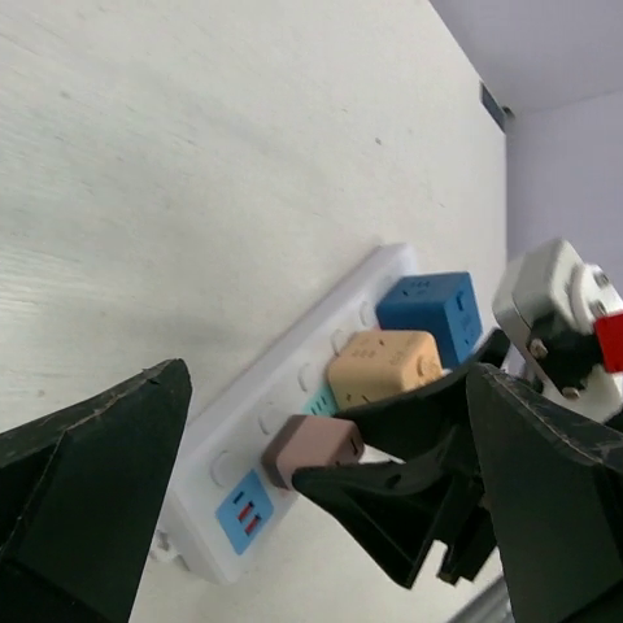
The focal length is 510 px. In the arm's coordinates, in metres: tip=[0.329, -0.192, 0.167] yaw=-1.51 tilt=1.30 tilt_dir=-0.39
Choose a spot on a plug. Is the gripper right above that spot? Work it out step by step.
Plug: at (309, 440)
Where the gripper would land: (58, 381)
Offset right in the image ≈ 0.113 m
Offset up in the image ≈ -0.029 m
Image right, in the arm's axes = (cos(yaw), sin(yaw)) = (cos(-1.51), sin(-1.51)) = (0.061, -0.998)
Image up, in the arm's axes = (-sin(yaw), cos(yaw)) = (0.998, 0.061)
Move = offset right × image right + offset up × image up = 0.113 × (0.061, -0.998) + (-0.029) × (0.998, 0.061) = (-0.022, -0.115) m
Goal = tip + move = (0.329, -0.192) + (-0.022, -0.115) = (0.307, -0.307) m
Distance to move = √((-0.022)² + (-0.115)²) = 0.117 m
Lined up (within 0.02 m)? 0.117 ≥ 0.02, so no
